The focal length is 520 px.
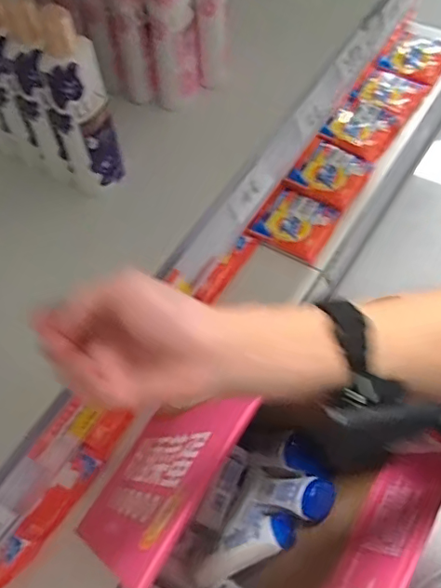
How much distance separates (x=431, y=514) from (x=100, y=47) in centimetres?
62.7

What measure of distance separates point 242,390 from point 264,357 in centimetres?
2.5

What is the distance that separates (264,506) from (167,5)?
666 millimetres

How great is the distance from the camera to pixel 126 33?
1.895 ft

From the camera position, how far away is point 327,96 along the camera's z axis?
2.188ft

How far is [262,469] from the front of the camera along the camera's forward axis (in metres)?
0.84

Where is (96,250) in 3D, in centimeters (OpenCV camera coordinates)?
(-14.9, -5.1, 62.3)

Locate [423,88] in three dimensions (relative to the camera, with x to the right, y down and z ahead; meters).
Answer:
(0.540, -0.542, 1.477)

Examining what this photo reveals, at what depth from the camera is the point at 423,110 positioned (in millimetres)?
1478

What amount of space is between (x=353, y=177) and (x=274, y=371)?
105.5cm

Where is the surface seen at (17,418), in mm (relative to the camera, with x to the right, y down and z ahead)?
(-225, 138, 555)

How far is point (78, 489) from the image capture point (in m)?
0.85

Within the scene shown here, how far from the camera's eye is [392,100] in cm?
145.3

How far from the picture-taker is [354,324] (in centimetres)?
33.3

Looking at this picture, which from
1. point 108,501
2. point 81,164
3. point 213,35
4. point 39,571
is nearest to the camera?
point 81,164

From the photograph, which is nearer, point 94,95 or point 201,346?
point 201,346

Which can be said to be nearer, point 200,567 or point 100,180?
point 100,180

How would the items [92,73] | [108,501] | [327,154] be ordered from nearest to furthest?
[92,73] → [108,501] → [327,154]

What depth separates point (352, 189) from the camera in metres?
1.26

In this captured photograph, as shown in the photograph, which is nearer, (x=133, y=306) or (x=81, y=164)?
(x=133, y=306)

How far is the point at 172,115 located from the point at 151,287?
37.4 centimetres

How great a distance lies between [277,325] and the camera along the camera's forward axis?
0.33 meters

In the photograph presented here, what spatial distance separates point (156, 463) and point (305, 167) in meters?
0.87
